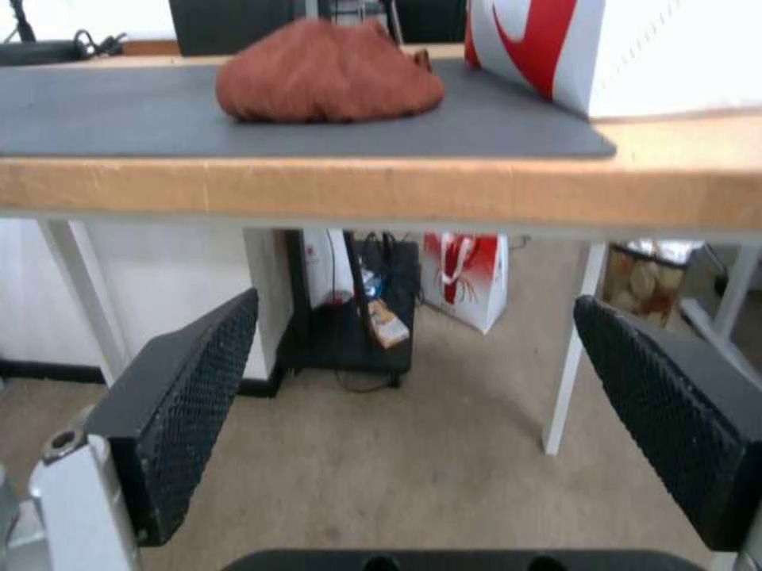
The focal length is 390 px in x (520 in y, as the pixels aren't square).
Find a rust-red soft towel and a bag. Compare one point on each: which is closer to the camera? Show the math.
Rust-red soft towel: pixel (316, 70), depth ≈ 25.6 cm
Bag: pixel (464, 268), depth ≈ 130.7 cm
Compare the depths: 25.6 < 130.7
Closer: rust-red soft towel
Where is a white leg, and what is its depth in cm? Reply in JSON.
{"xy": [562, 405], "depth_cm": 94.3}
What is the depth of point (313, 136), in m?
0.233
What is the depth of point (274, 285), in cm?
118.3
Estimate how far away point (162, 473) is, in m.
0.076
